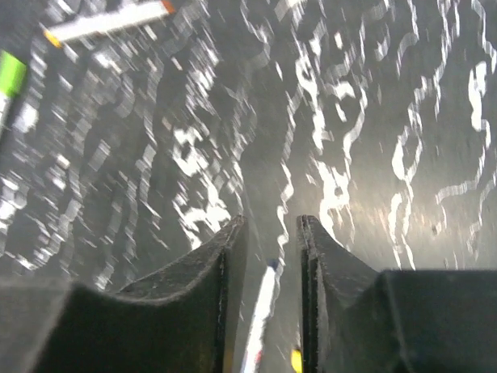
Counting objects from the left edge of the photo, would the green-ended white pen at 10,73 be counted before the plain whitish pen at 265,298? yes
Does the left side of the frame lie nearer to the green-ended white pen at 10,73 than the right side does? yes
